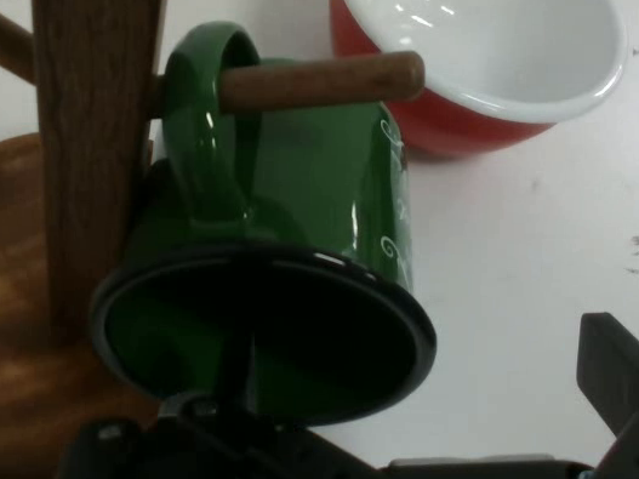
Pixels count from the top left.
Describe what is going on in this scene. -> A green mug with a dark rim hangs by its handle from a peg on a wooden stand. A bowl that is red outside and white inside sits nearby on a white surface. Black gripper parts show along the lower edge, with one reaching to the mug's opening.
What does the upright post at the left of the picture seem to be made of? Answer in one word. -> Wood
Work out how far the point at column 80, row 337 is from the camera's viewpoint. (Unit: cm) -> From the viewpoint of this photo, the point at column 80, row 337 is 27.5 cm away.
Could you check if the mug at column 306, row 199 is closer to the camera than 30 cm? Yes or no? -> yes
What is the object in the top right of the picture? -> A red and white bowl
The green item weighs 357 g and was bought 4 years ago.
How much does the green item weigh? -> The green item weighs 357 g.
